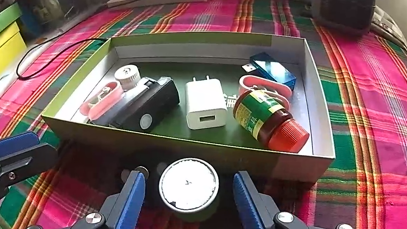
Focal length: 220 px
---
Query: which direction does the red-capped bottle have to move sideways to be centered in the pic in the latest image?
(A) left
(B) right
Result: (A) left
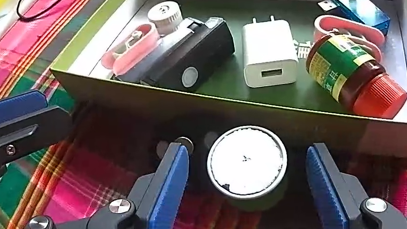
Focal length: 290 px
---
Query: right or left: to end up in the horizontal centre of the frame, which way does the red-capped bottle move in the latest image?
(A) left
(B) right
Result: (A) left
